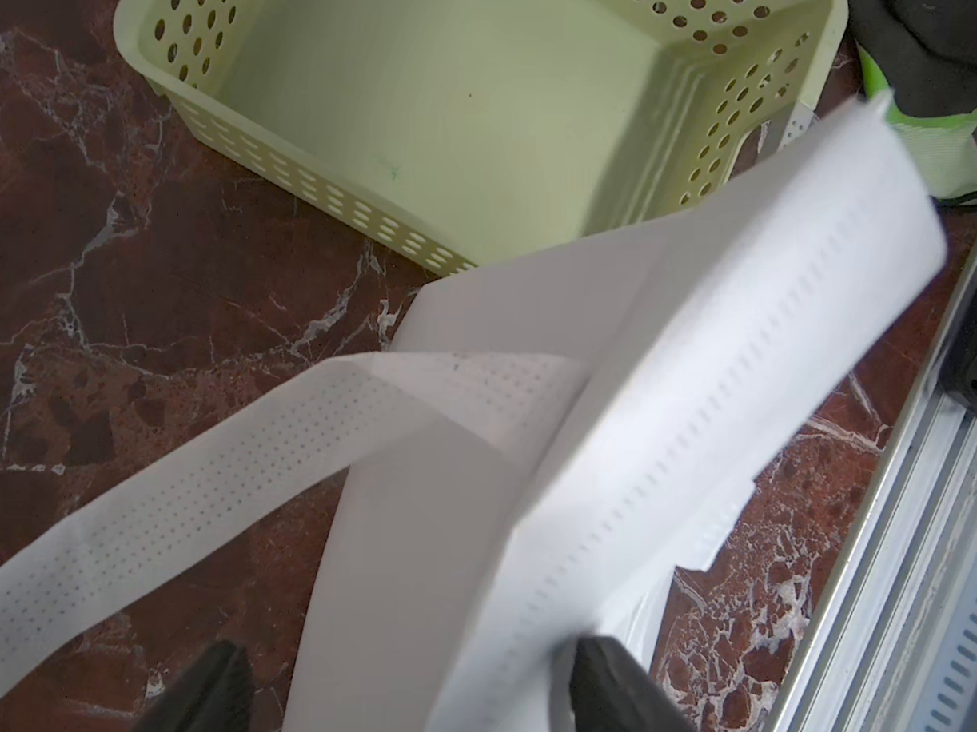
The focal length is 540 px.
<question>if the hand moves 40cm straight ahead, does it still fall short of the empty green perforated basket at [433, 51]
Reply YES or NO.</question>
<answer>NO</answer>
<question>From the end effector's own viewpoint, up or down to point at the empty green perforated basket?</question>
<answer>up</answer>
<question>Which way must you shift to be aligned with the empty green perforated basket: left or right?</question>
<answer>right</answer>
